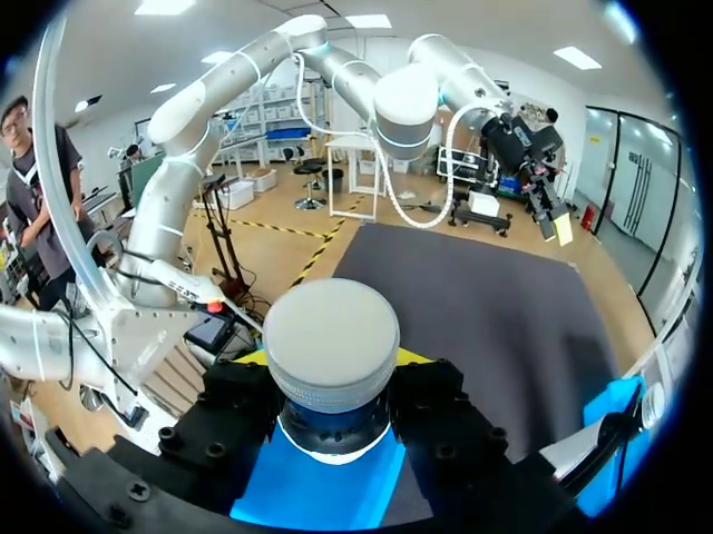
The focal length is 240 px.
Q1. farther from camera: pixel (418, 241) than pixel (413, 66)? Yes or no?
A1. yes

Q2. Which one is less deep in the scene, pixel (497, 387) or pixel (248, 233)?
A2. pixel (497, 387)

Q3. From the camera, how far is pixel (474, 189), in cm?
A3. about 216.2 centimetres

Q4. the depth at pixel (497, 421), in cm?
A4. about 20.3 centimetres

Q5. Estimate the camera's range to pixel (320, 228). Give it in cm.
A5. about 206.1 centimetres

Q6. how far away is pixel (413, 66) from pixel (418, 241)
Give it in cm.
A6. about 38.0 centimetres

Q7. In three-dimensional space, how far apart are pixel (474, 189) and pixel (248, 233), in cm?
A7. about 232.0 centimetres

